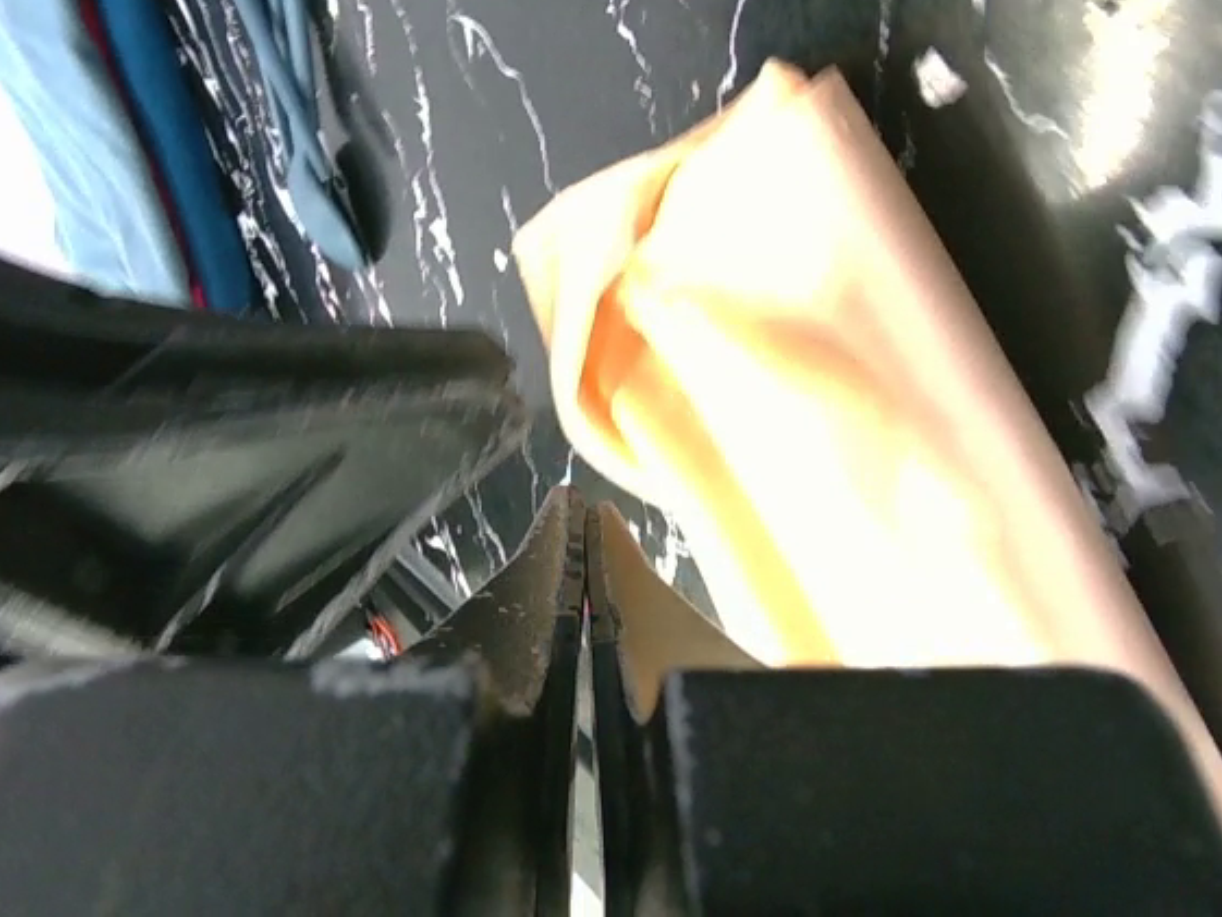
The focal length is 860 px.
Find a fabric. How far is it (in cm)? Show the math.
Location: (138, 33)
Endpoints: (139, 127), (195, 107)
Size in the image = √((195 - 139)² + (127 - 107)²) = 59 px
Actual size ≈ 2.5 cm
Depth = focal length · actual size / size in the image = 860 · 2.5 / 59 = 36.4 cm
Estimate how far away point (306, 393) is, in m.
0.153
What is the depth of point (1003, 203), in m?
0.115
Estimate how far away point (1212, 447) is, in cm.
10.7
